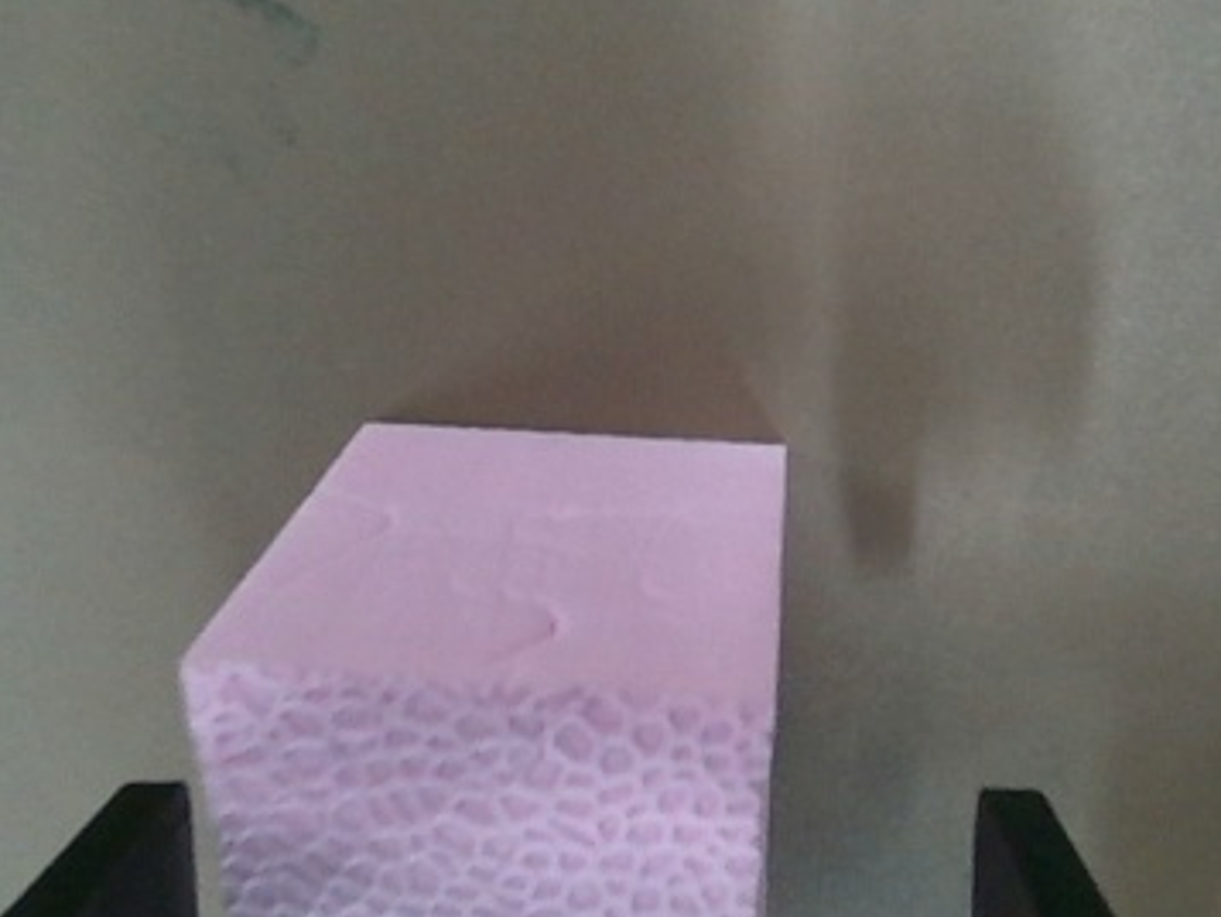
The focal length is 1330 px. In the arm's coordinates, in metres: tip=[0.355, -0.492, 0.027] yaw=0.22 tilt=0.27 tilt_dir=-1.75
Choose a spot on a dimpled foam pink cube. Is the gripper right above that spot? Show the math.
Dimpled foam pink cube: at (504, 795)
Where the gripper would land: (584, 864)
Error right in the picture ≈ -0.003 m
Error up in the picture ≈ 0.028 m
Picture right, in the arm's axes = (cos(yaw), sin(yaw)) = (cos(0.22), sin(0.22)) = (0.976, 0.218)
Picture up, in the arm's axes = (-sin(yaw), cos(yaw)) = (-0.218, 0.976)
Move = error right × picture right + error up × picture up = -0.003 × (0.976, 0.218) + 0.028 × (-0.218, 0.976) = (-0.009, 0.027) m
New position = tip + move = (0.355, -0.492) + (-0.009, 0.027) = (0.346, -0.465) m
Length of the move = √((-0.009)² + 0.027²) = 0.028 m
Lined up (within 0.02 m)? 0.028 ≥ 0.02, so no
